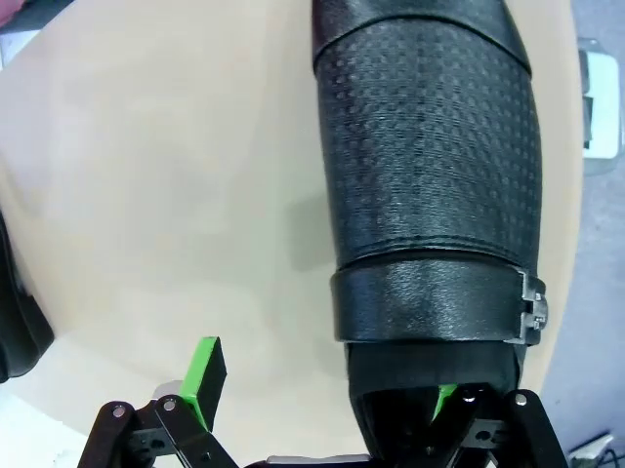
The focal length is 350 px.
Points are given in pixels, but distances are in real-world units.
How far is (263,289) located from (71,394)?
47.0 centimetres

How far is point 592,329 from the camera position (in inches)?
42.03

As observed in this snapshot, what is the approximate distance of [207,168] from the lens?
0.190 meters

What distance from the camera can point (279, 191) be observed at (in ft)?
0.611

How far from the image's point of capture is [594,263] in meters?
0.963

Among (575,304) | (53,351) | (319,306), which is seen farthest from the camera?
(575,304)

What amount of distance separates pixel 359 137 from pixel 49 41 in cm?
24.4

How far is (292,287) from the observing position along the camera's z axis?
0.700ft

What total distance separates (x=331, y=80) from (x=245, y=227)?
0.113 meters

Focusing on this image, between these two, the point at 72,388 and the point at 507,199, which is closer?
the point at 507,199

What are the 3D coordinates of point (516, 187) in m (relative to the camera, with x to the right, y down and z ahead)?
(0.060, -0.016, 0.092)

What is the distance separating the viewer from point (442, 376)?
85 mm

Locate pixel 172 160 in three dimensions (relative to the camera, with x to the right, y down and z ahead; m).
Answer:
(-0.082, -0.048, 0.193)

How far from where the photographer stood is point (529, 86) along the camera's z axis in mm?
107

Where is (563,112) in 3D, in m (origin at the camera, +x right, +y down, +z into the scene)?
(0.116, -0.060, 0.128)

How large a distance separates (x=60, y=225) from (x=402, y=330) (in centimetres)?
29.2

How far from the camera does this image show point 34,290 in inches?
12.53

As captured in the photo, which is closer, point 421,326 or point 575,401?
point 421,326

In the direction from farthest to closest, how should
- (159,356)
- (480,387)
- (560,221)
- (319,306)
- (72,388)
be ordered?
(72,388)
(159,356)
(319,306)
(560,221)
(480,387)

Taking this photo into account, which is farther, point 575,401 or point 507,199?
point 575,401

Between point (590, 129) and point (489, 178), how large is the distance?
59.5 cm

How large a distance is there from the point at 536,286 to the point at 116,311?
0.309 metres

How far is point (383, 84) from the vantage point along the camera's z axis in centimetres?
9.8
